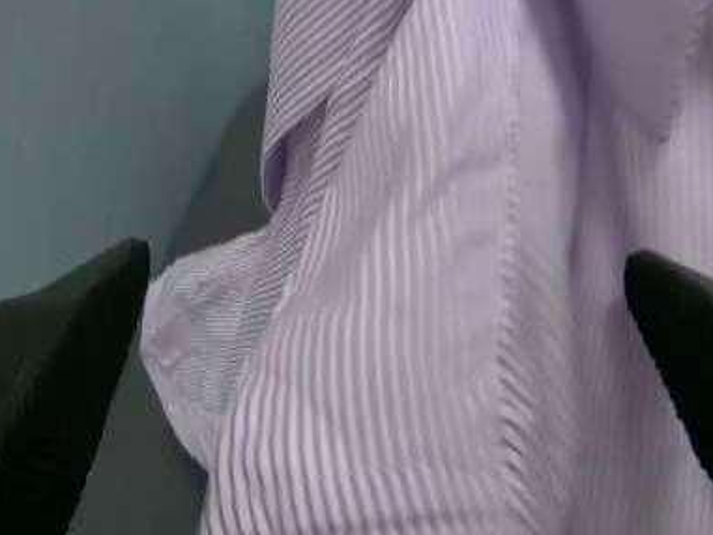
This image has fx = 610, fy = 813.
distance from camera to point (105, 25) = 621 millimetres.
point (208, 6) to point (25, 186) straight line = 338 millimetres.
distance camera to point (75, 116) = 591 millimetres.
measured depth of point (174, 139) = 743 millimetres.
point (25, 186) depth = 541 millimetres.
